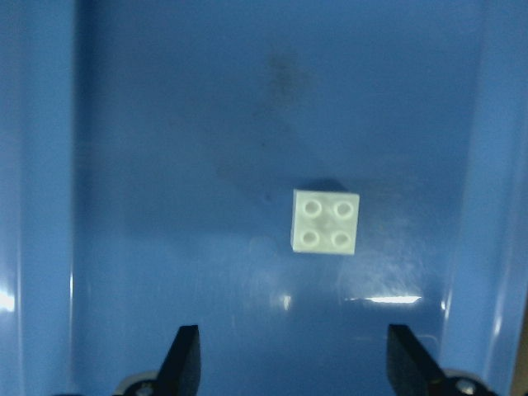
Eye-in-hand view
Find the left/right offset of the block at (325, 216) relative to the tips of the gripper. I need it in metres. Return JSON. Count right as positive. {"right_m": 0.020}
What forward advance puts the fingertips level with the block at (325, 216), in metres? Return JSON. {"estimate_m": 0.055}
